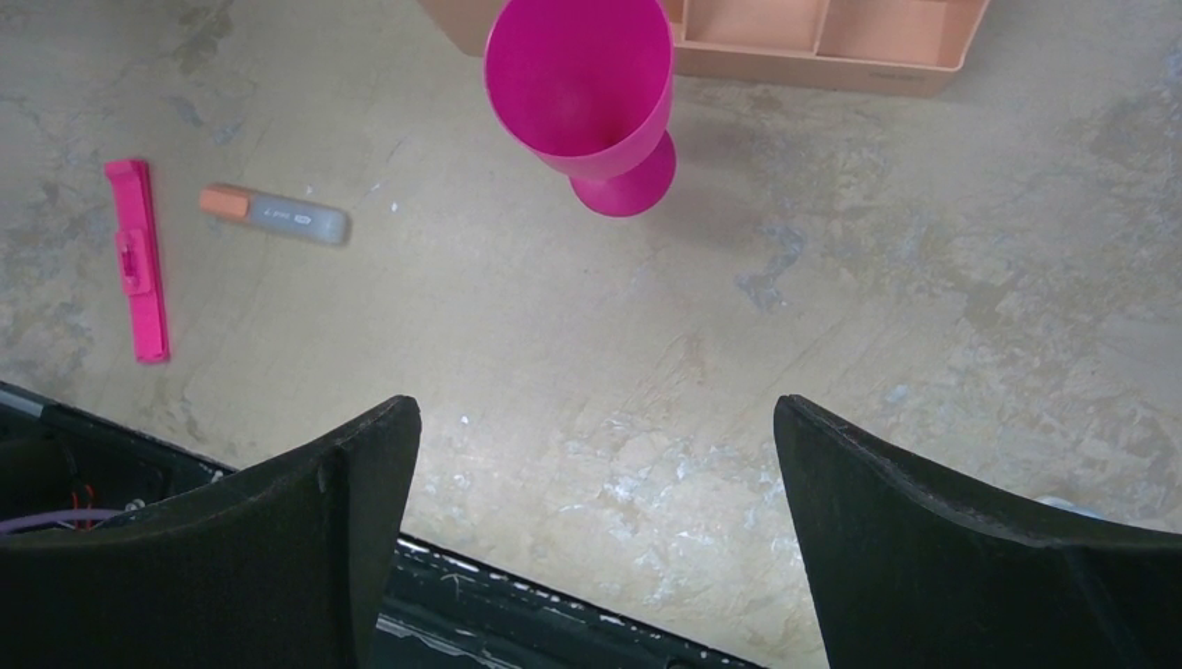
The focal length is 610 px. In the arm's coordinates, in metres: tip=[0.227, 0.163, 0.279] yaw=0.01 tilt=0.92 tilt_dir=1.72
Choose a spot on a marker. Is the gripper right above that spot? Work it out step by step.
Marker: at (280, 215)
Where the gripper would land: (670, 370)
Gap right in the image ≈ -0.285 m
Gap up in the image ≈ 0.114 m
Image right, in the arm's axes = (cos(yaw), sin(yaw)) = (cos(0.01), sin(0.01)) = (1.000, 0.010)
Image up, in the arm's axes = (-sin(yaw), cos(yaw)) = (-0.010, 1.000)
Move = gap right × image right + gap up × image up = -0.285 × (1.000, 0.010) + 0.114 × (-0.010, 1.000) = (-0.286, 0.111) m
Target = tip + move = (0.227, 0.163) + (-0.286, 0.111) = (-0.059, 0.274) m
Length of the move = √((-0.286)² + 0.111²) = 0.307 m
Lined up (within 0.02 m)? 0.307 ≥ 0.02, so no
